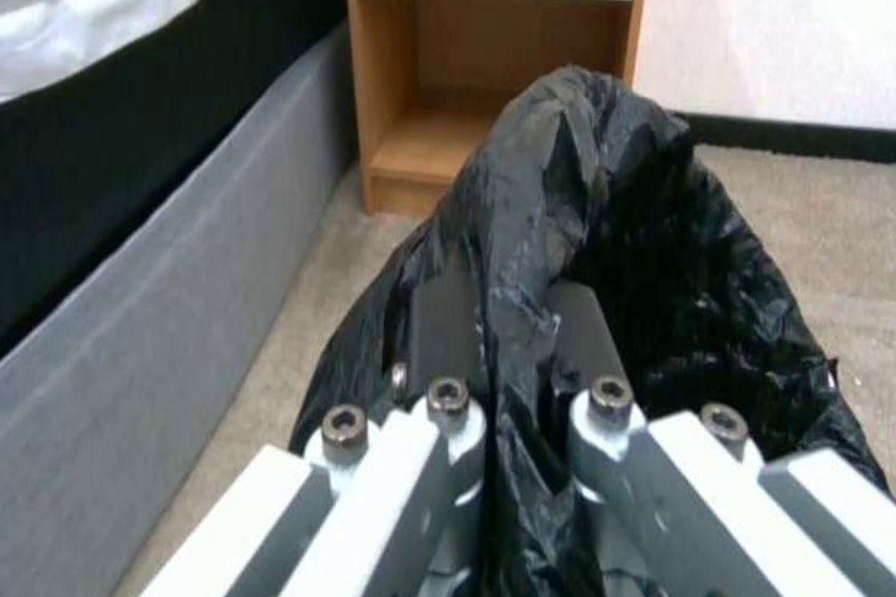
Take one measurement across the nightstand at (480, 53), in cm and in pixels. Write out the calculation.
Real size ~ 39.9 cm
Opposite edges: (352, 53), (635, 53)
Size in pixels = 635 - 352 = 283 px
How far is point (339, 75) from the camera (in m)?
0.898
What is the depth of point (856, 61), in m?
0.917
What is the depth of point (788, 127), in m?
0.984
